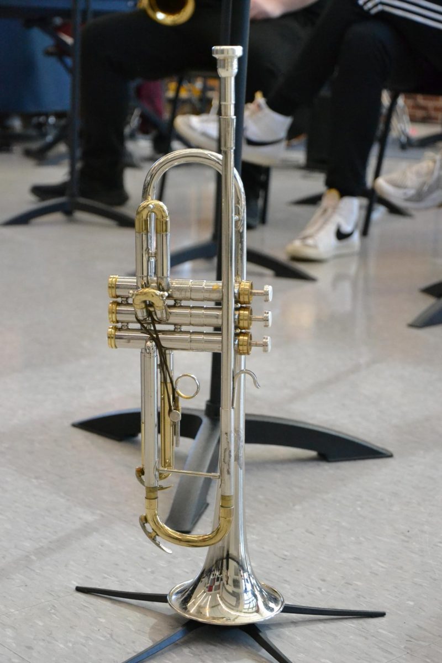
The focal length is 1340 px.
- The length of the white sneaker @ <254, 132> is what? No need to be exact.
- 23 centimetres.
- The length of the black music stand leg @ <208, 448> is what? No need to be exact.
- 43 centimetres.
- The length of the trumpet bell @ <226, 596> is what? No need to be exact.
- 13 centimetres.
